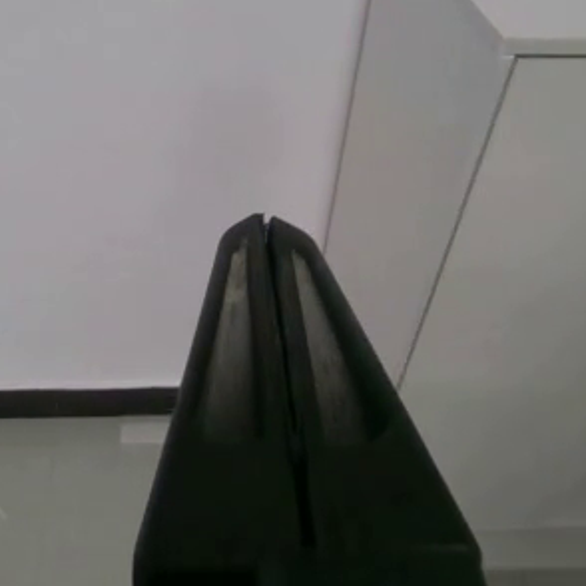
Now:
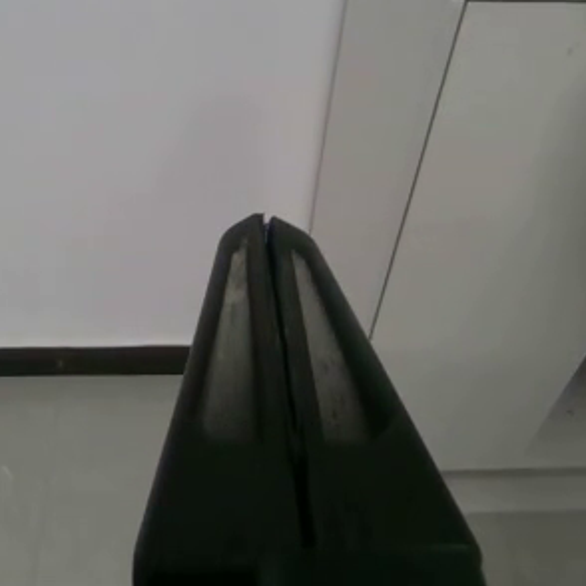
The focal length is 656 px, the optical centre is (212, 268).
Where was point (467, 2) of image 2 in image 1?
[517, 59]
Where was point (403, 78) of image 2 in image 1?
[434, 131]
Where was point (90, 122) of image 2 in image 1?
[84, 161]
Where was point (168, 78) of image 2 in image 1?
[168, 115]
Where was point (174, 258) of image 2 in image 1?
[175, 299]
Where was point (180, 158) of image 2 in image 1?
[182, 198]
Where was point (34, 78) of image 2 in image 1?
[23, 115]
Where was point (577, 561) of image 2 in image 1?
out of view
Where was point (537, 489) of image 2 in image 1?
[564, 545]
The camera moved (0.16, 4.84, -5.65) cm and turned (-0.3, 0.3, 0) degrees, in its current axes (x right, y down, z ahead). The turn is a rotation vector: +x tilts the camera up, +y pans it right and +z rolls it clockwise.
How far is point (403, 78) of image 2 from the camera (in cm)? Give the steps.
In image 1: (434, 131)
Lens distortion: small
With the camera's turn undone = (434, 131) rotated by (0.3, -0.3, 0) degrees = (430, 128)
Disparity in y = 128 − 78 = 50 px
Pixels from centre = 128 − 268 = -140 px
Depth = (focal length × move down − pixels from centre × move ahead) ÷ disparity = (656 × 4.84 − (-140) × (-5.65)) ÷ 50 = (3175.04 − 791) ÷ 50 = 2384.04 ÷ 50 = 47.7 cm
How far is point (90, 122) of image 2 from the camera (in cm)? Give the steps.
In image 1: (84, 161)
Lens distortion: small
With the camera's turn undone = (84, 161) rotated by (0.3, -0.3, 0) degrees = (80, 157)
Disparity in y = 157 − 122 = 35 px
Pixels from centre = 157 − 268 = -111 px
Depth = (focal length × move down − pixels from centre × move ahead) ÷ disparity = (656 × 4.84 − (-111) × (-5.65)) ÷ 35 = (3175.04 − 627.15) ÷ 35 = 2547.89 ÷ 35 = 72.8 cm
